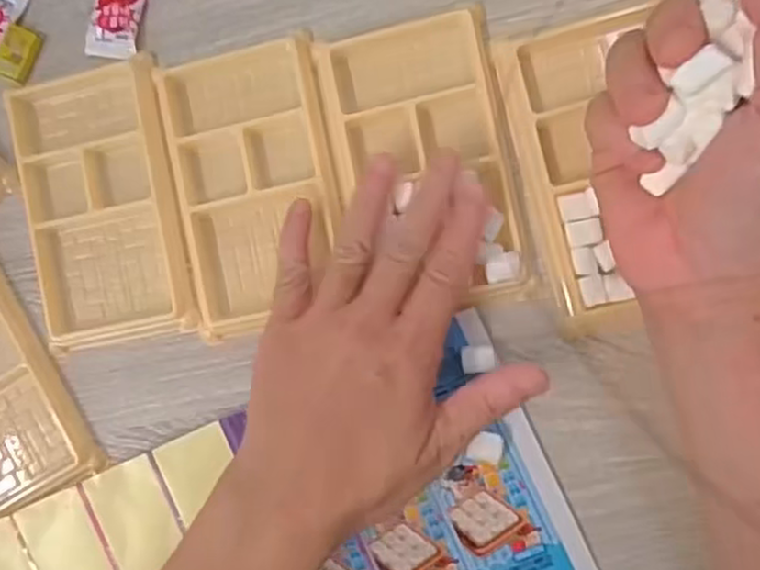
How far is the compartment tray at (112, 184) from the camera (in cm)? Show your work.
Edge pixels: (76, 74), (124, 342)
Physical size ≈ 13.7 cm
Apparent size = sqrt((124 - 76)^2 + (342 - 74)^2) = 272 px
Focal length ≈ 730 px
Distance = focal length * physical size / apparent size = 730 * 13.7 / 272 = 36.8 cm
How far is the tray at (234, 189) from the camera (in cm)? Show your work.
Edge pixels: (207, 57), (258, 330)
Physical size ≈ 13.4 cm
Apparent size = sqrt((258 - 207)^2 + (330 - 57)^2) = 278 px
Distance = focal length * physical size / apparent size = 730 * 13.4 / 278 = 35.2 cm
